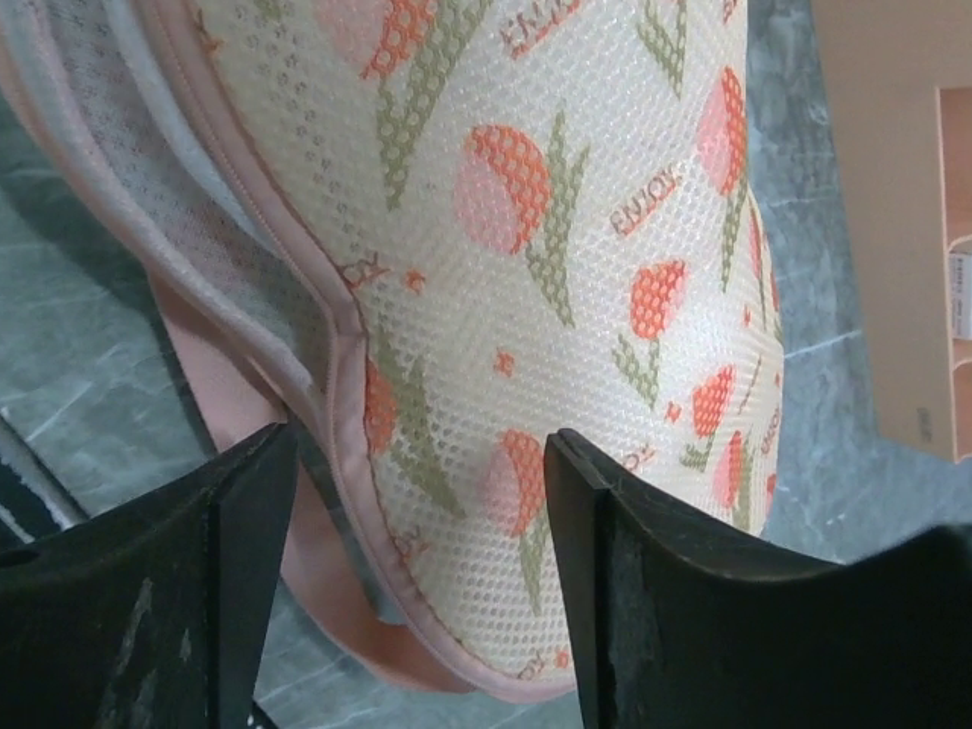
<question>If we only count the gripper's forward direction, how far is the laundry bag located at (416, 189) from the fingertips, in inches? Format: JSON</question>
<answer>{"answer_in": 1.0}</answer>
